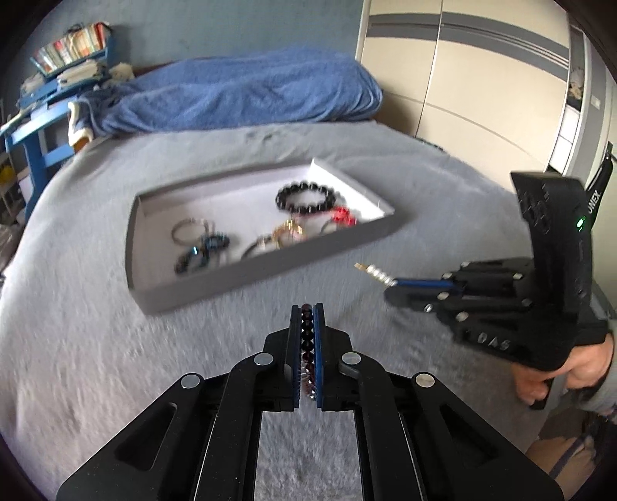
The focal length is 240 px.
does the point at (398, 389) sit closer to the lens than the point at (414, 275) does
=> Yep.
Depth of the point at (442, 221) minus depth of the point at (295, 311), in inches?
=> 9.1
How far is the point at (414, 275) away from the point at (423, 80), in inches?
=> 62.5
